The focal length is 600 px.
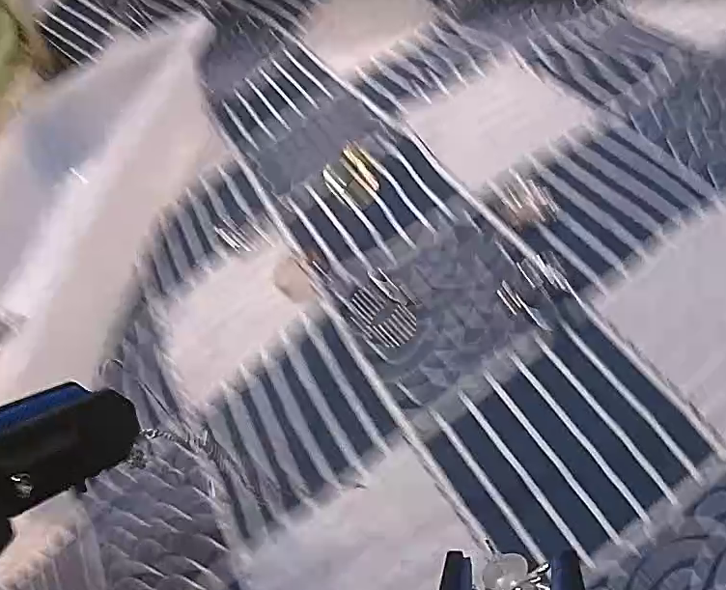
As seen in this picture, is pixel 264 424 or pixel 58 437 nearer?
pixel 58 437

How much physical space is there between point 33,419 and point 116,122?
0.354 metres

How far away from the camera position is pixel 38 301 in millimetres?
227

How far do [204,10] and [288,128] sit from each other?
5.51 inches

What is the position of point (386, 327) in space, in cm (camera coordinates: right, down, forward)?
(0.9, 1.3, 22.9)

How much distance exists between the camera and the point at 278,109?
360 mm

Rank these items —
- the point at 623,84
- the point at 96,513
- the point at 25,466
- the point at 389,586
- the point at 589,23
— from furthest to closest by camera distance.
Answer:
the point at 589,23, the point at 623,84, the point at 96,513, the point at 389,586, the point at 25,466

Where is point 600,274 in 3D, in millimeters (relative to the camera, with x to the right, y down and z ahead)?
(86, -9, 206)

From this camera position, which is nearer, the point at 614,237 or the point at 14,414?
the point at 14,414

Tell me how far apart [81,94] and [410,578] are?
0.412 m

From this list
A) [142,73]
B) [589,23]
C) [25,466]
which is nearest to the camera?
[25,466]

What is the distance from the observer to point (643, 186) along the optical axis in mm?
222

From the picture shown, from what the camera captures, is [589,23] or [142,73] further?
[142,73]

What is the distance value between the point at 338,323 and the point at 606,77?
0.179 metres

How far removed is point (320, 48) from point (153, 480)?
0.285 metres

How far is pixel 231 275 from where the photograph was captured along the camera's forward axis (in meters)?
0.285

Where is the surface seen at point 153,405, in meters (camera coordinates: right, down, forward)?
(-0.097, 0.045, 0.259)

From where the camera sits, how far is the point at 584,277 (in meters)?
0.208

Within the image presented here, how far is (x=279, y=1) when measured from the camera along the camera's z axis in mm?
371

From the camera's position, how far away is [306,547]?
190mm

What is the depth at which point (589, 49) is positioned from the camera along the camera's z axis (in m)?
0.287

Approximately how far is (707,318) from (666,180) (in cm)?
7.0

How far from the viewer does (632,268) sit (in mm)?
202
